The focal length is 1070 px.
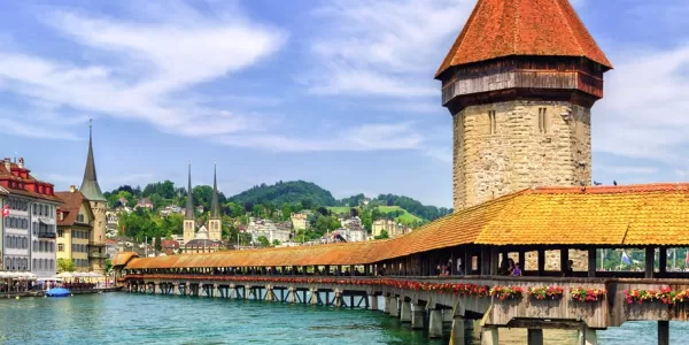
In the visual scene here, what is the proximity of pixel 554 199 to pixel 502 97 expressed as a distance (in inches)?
857

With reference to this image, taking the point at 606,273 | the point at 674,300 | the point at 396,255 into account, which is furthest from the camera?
the point at 396,255

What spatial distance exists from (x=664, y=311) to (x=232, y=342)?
22.9 meters

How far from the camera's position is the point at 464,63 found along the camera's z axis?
166 ft

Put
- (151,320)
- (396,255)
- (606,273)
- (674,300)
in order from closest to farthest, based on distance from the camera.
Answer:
1. (674,300)
2. (606,273)
3. (396,255)
4. (151,320)

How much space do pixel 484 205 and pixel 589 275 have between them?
5845 millimetres

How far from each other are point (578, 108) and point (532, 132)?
288cm

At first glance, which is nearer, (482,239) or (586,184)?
(482,239)

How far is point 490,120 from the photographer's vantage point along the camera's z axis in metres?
50.1

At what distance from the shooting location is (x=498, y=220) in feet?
90.6

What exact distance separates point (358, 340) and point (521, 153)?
1240 cm

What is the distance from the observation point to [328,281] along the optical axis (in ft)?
249

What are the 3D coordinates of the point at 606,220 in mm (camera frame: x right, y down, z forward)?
(6527, 1186, 26578)

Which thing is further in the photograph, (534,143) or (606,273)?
(534,143)

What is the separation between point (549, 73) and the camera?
49.0 m

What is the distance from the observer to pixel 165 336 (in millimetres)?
48000

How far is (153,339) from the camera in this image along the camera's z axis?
46.4m

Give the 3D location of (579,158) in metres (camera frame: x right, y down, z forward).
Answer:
(11.00, -0.67, 50.06)

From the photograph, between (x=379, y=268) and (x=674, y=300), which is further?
(x=379, y=268)

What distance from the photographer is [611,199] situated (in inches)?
1081

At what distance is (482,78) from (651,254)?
2480 centimetres

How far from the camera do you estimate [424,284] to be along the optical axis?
3944 centimetres

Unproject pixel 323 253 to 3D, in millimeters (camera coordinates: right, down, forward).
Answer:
(-1583, 6034, 79625)
